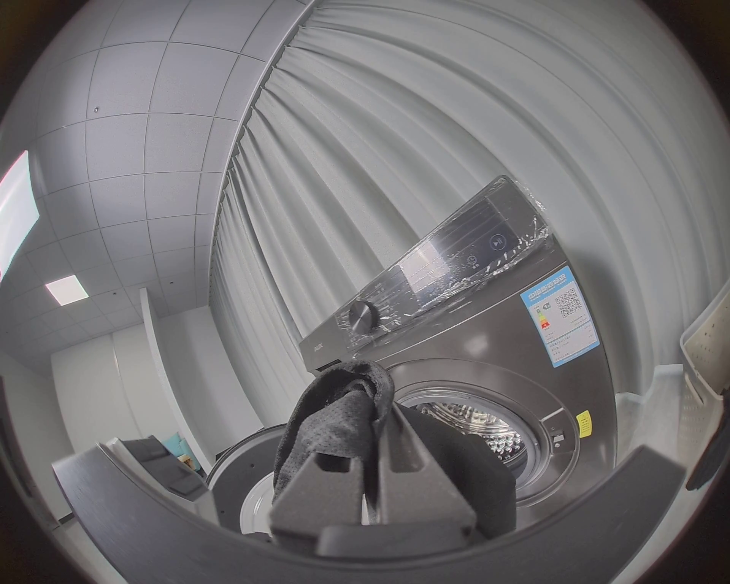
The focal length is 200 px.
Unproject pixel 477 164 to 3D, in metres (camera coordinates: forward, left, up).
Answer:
(0.500, -0.350, 0.401)

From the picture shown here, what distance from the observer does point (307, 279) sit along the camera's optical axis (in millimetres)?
1147

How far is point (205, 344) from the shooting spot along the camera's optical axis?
3.174 metres

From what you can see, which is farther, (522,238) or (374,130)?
(374,130)

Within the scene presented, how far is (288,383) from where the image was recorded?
1639 millimetres

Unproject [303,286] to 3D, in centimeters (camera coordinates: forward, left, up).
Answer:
(115.1, 37.3, 3.1)

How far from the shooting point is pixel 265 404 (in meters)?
2.416

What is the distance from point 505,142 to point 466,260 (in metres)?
0.583

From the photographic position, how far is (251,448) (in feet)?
0.960

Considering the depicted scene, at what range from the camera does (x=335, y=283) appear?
3.333 ft

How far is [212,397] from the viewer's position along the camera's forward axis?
2.743m

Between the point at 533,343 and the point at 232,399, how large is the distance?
14.018 ft

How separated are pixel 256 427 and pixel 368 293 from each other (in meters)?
4.061

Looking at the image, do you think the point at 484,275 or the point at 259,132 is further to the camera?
the point at 259,132

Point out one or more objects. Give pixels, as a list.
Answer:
- laundry basket (712, 341)

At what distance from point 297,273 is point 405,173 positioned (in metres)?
0.818

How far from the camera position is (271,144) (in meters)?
1.116

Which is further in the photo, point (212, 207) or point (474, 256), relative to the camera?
point (212, 207)
